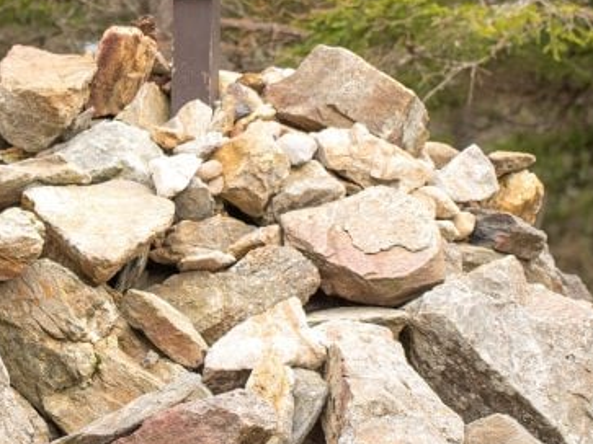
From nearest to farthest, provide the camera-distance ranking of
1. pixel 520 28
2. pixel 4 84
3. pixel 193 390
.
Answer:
1. pixel 193 390
2. pixel 4 84
3. pixel 520 28

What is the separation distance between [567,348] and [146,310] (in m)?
2.12

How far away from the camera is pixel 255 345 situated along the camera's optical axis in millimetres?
8171

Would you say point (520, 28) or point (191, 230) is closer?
point (191, 230)

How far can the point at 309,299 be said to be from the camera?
8.80 m

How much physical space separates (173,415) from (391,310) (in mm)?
1651

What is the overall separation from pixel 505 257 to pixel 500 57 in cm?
619

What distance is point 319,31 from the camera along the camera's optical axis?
1256 cm

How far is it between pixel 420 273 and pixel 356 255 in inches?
13.3

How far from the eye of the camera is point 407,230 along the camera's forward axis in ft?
28.4

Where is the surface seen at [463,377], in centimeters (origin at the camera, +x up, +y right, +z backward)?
(-77, 82, -826)

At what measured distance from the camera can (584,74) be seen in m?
15.1

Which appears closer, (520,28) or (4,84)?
(4,84)

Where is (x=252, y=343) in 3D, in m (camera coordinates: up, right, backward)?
(-0.60, -0.22, -8.18)

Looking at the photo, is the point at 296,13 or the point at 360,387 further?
the point at 296,13

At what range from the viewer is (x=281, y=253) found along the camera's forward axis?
866 cm

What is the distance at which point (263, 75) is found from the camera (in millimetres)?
10221

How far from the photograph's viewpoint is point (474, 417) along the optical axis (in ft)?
27.1

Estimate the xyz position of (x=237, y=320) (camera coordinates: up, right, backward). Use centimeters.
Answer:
(-51, -30, -855)

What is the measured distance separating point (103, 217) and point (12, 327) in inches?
28.7

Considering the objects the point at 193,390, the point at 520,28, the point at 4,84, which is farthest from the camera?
the point at 520,28

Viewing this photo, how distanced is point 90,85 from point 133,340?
5.65 ft

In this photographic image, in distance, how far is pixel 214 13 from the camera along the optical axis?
382 inches
